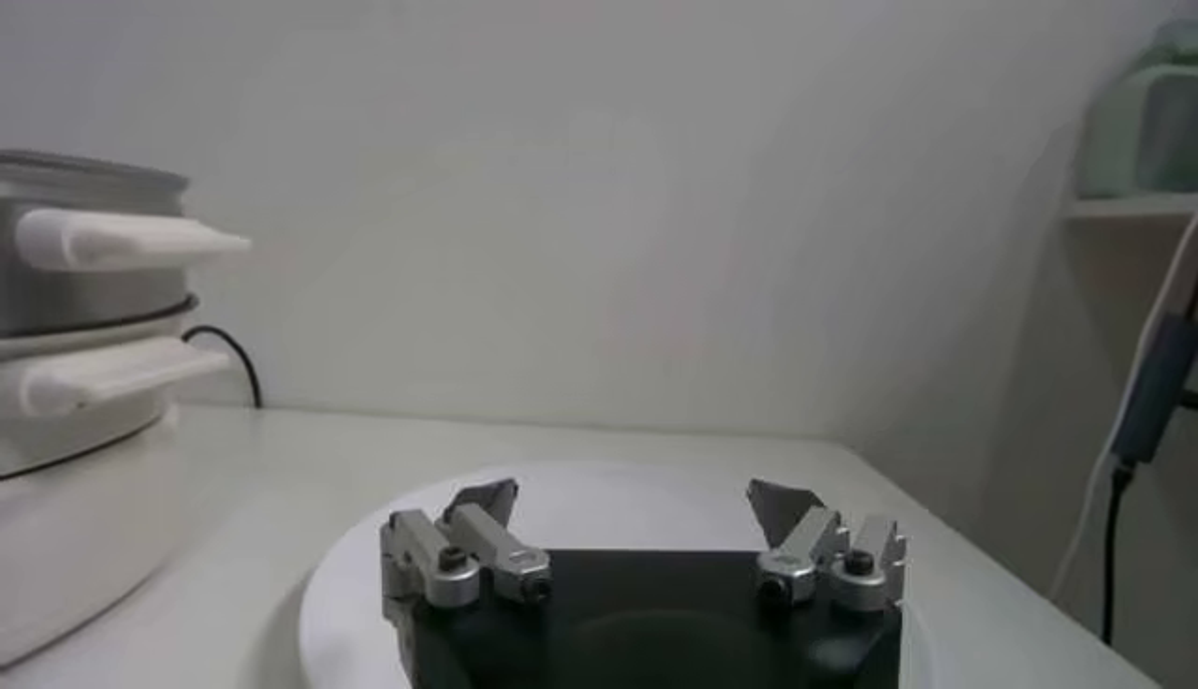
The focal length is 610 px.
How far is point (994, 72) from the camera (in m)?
0.62
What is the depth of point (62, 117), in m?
0.58
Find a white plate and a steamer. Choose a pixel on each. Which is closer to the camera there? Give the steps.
White plate: at (564, 506), depth ≈ 44.8 cm
Steamer: at (75, 263), depth ≈ 24.4 cm
Compare the depths: 24.4 < 44.8
Closer to the camera: steamer
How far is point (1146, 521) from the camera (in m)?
0.71
